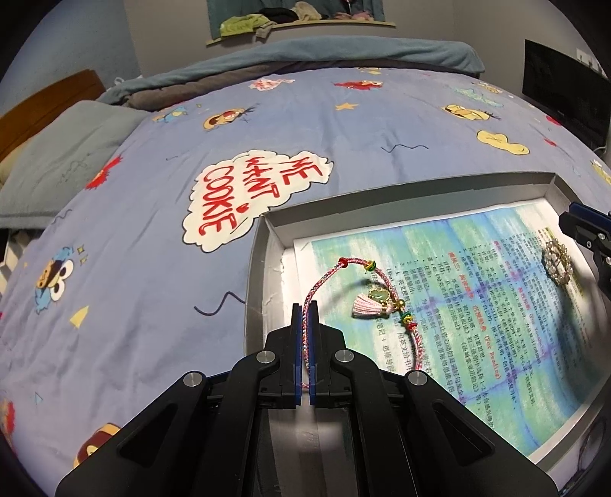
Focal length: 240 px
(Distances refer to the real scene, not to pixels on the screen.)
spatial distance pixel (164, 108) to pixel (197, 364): 102.4 cm
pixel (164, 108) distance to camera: 70.6 cm
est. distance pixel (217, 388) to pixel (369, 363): 5.4 cm
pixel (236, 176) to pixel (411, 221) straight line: 17.9 cm
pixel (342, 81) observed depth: 51.3 cm
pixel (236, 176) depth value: 23.4 cm
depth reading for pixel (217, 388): 6.7 cm
